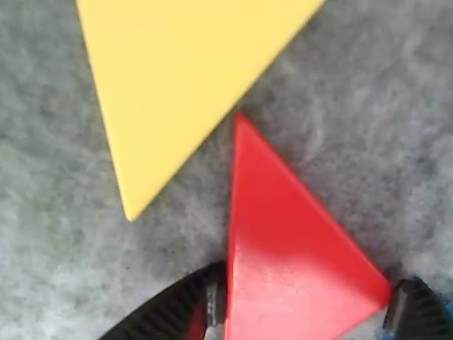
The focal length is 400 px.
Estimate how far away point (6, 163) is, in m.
0.099
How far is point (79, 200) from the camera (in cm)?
10.4
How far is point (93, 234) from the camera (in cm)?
11.0
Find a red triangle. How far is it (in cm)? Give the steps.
Location: (284, 273)
Edge pixels: (228, 264), (380, 271)
Span in the image = √((380 - 228)² + (271 - 264)²) = 152 px
Actual span ≈ 4.1 cm
Distance = focal length × actual span / span in the image = 400 × 4.1 / 152 = 10.8 cm
